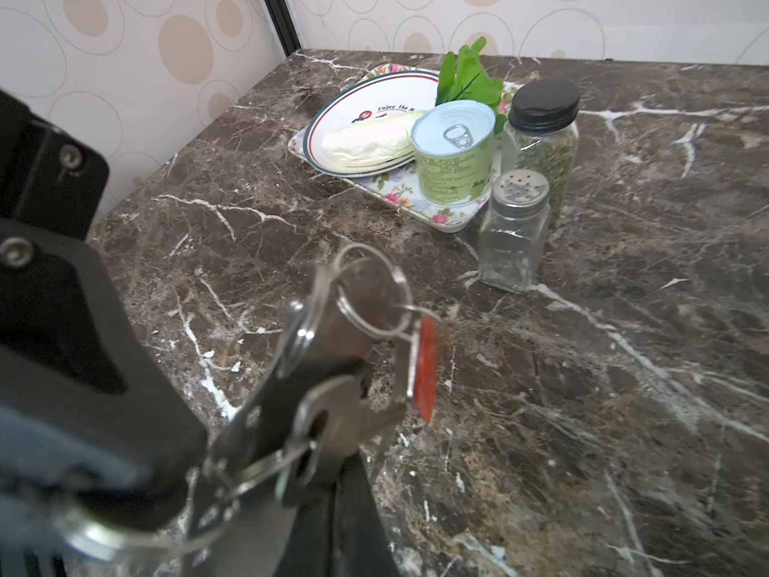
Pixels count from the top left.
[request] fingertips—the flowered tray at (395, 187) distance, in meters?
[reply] 0.329 m
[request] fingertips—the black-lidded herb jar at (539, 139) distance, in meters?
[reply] 0.246 m
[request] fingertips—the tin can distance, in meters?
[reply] 0.293 m
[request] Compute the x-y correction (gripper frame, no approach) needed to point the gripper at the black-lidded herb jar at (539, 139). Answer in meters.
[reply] right: 0.146 m, then up: 0.059 m
